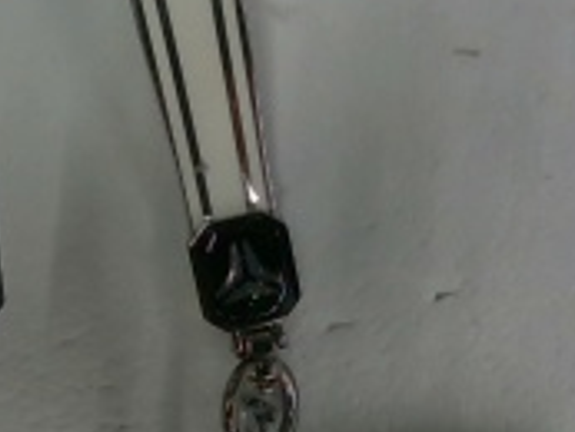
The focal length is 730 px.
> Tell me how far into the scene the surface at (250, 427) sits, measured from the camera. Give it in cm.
12 centimeters
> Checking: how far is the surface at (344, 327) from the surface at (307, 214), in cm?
2 centimeters
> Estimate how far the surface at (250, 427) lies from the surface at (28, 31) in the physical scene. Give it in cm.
8 centimeters
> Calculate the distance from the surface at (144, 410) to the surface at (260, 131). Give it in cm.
5 centimeters
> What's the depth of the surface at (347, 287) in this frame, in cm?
13 centimeters
